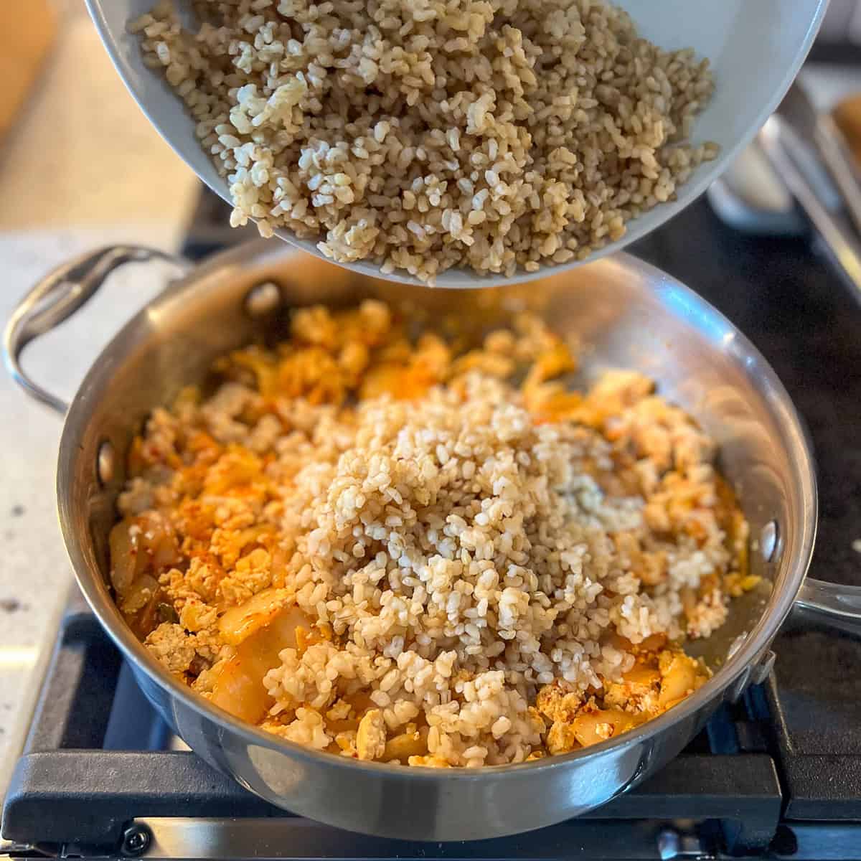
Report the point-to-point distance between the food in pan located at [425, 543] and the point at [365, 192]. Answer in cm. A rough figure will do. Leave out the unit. 13
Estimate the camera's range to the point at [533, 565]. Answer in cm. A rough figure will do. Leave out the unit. 47
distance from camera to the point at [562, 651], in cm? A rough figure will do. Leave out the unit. 46
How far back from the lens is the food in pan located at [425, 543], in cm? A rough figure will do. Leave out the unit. 47
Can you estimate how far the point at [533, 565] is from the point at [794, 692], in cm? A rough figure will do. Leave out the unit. 11
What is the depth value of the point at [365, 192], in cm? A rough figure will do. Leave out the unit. 45
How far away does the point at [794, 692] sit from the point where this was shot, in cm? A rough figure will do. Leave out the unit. 47
